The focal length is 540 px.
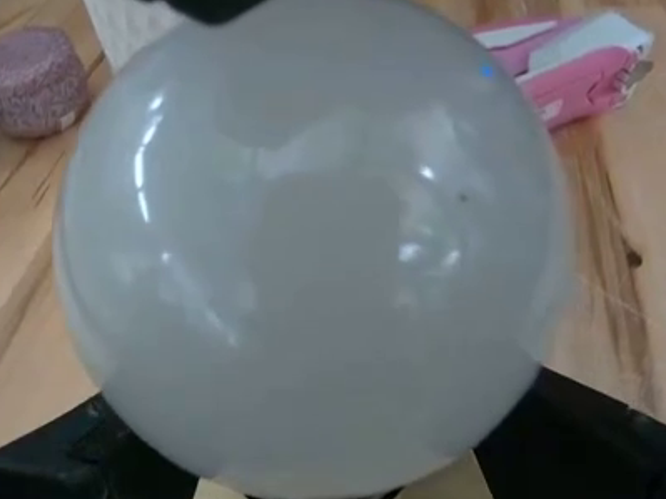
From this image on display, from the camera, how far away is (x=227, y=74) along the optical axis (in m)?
0.062

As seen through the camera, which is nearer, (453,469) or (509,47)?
(453,469)

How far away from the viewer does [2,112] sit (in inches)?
10.66

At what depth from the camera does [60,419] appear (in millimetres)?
65

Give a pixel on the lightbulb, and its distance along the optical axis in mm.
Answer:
(306, 226), 57 mm

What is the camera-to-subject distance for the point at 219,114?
0.060 m

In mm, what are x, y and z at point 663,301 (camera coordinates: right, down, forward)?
(122, 20, 216)

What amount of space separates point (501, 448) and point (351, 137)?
0.195 ft

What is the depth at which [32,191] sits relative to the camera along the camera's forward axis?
264 mm

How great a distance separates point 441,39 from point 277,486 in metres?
0.057

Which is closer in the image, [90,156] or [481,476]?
[90,156]

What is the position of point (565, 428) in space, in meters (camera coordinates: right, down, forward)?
(0.030, 0.023, 0.073)

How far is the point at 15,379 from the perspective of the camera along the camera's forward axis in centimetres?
19.5

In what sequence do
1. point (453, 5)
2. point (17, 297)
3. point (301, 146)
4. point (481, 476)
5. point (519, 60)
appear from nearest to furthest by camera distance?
point (301, 146) → point (481, 476) → point (17, 297) → point (519, 60) → point (453, 5)

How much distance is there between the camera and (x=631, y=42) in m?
0.264

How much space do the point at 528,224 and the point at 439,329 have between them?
1.6 centimetres

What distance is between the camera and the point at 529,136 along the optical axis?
0.224 ft

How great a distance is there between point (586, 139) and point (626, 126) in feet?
0.075
